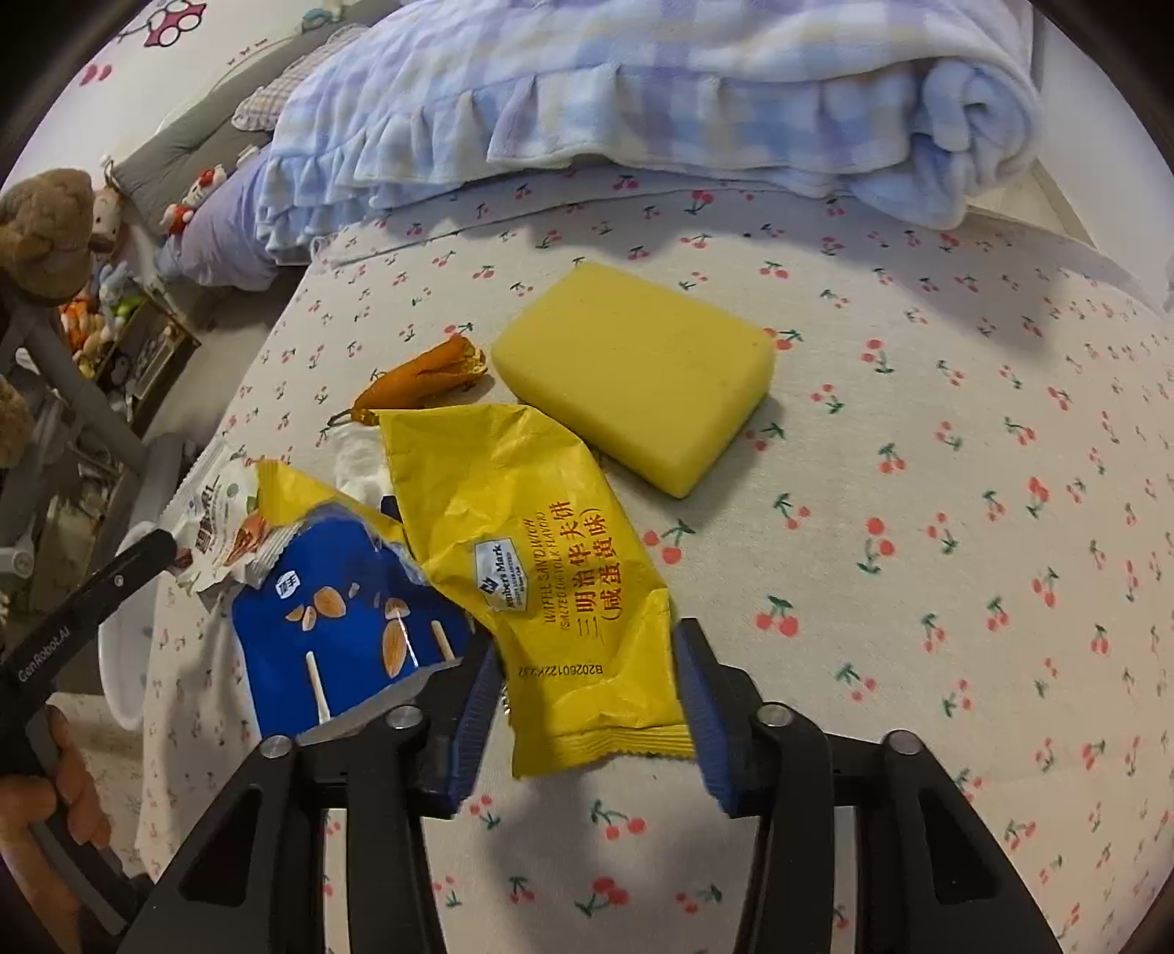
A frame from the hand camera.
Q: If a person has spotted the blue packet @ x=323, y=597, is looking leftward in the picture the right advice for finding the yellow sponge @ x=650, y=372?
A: No.
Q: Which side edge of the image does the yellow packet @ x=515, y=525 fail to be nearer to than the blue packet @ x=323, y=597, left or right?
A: Left.
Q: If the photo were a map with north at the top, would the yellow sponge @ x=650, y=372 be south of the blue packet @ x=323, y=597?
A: No.
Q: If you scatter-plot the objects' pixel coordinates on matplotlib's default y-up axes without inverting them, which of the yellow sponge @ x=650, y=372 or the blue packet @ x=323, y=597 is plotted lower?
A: The yellow sponge.
